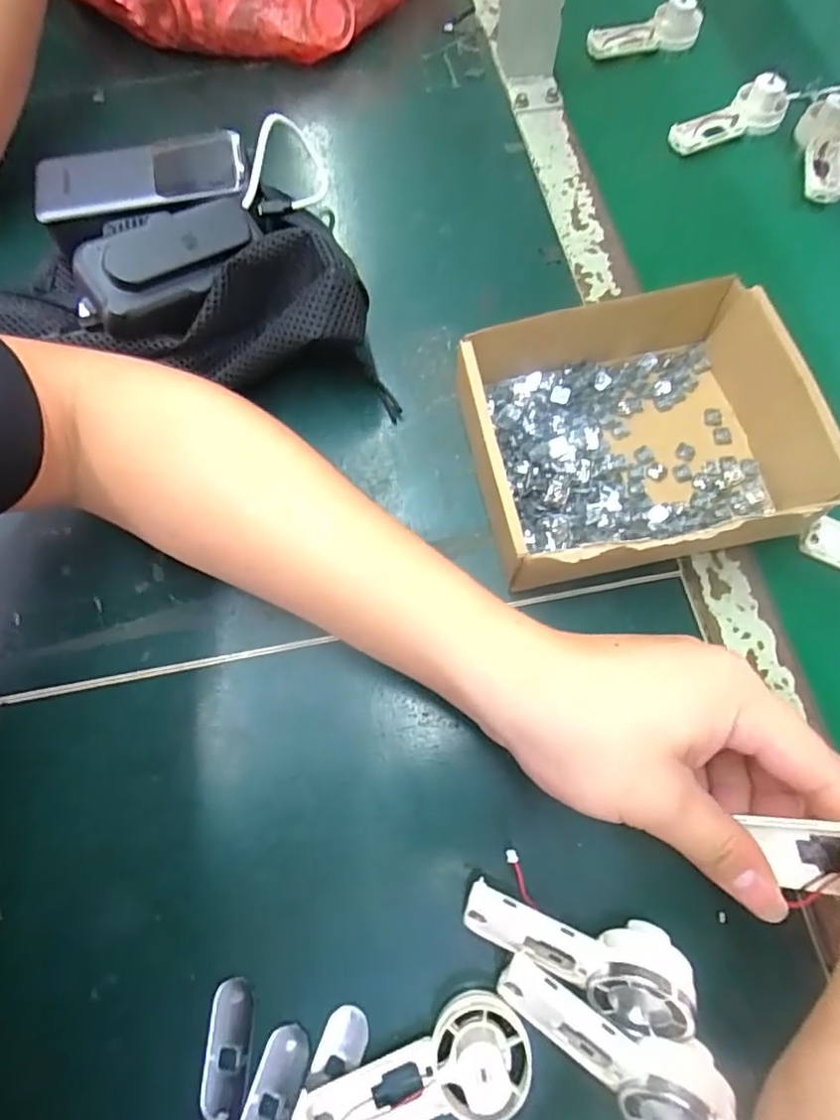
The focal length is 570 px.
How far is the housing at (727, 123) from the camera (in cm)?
44.5
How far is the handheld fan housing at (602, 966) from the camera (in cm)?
24.0
